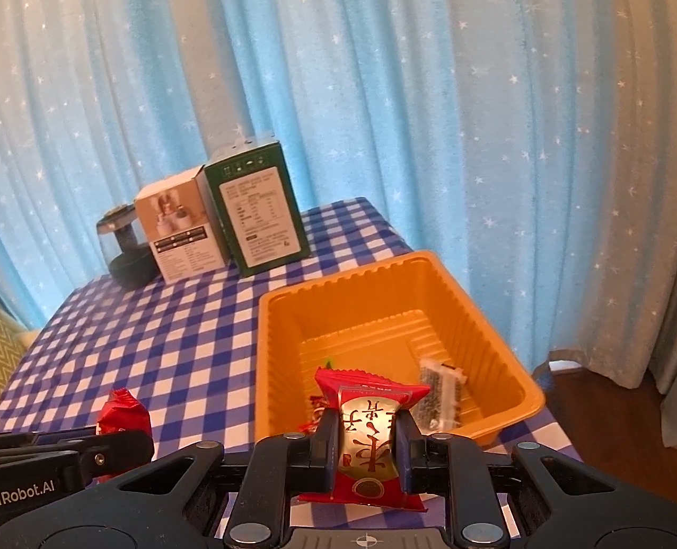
The scene depth at the spot at pixel (628, 340) is 1.02 meters.
The camera's distance to the spot at pixel (664, 224) comes out to 0.79 meters.
Checking the spot at pixel (457, 499) against the spot at pixel (93, 333), the farther from the camera turns out to be the spot at pixel (93, 333).
From the look of it, the spot at pixel (651, 132) is 0.73 meters from the camera.
The camera's distance to the spot at pixel (668, 340) comes out to 0.94 meters.
As the crow flies, the spot at pixel (457, 499) to the spot at pixel (668, 119) is 1.09 meters.
